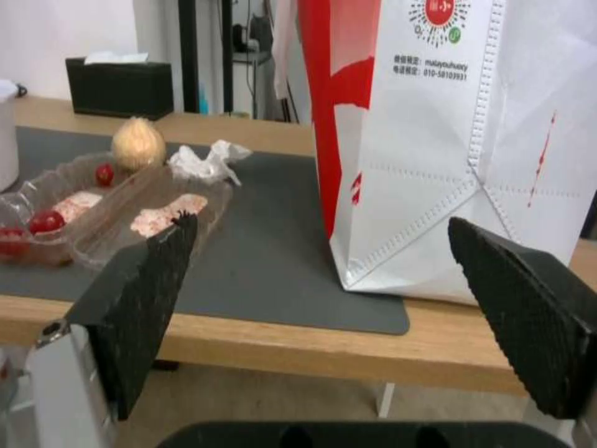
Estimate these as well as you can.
how far away is pixel 81,254 from the camera in this shot
Report lengths in centimeters.

28.9 cm

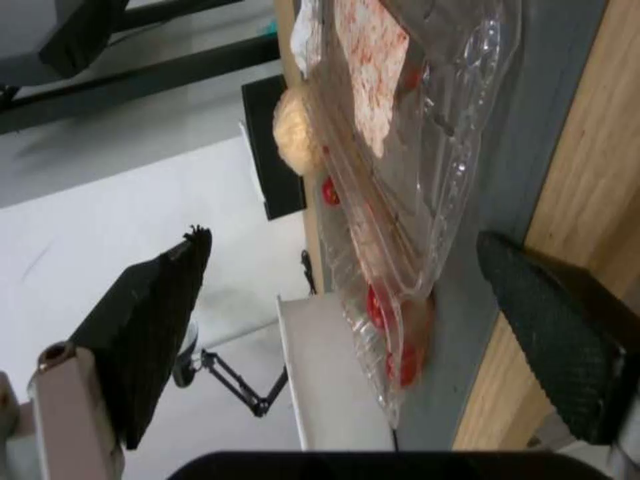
how far away is pixel 186,307 from the camera in this shot
Report lengths in centimeters.

10.7 cm

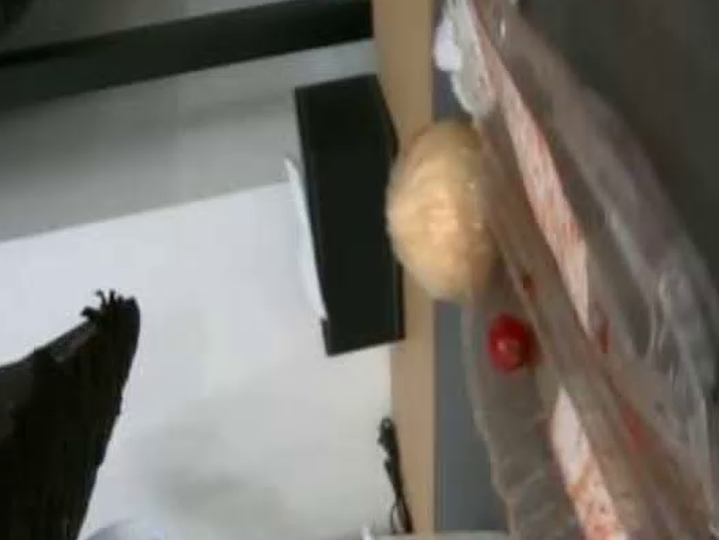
how far away is pixel 276,317 from the camera in this shot
Report lengths in centimeters.

90.0 cm

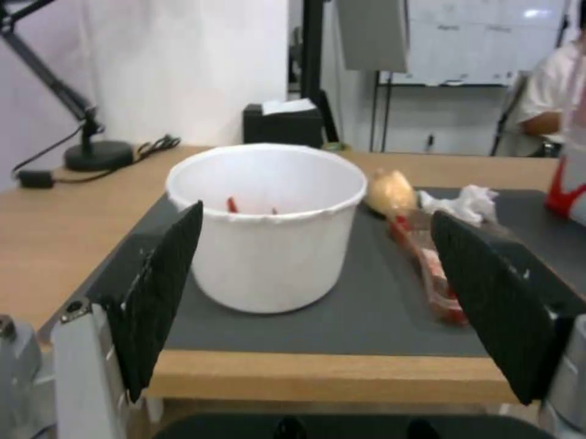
how far away is pixel 138,278 from the camera in this shot
Report lengths in centimeters.

8.3 cm

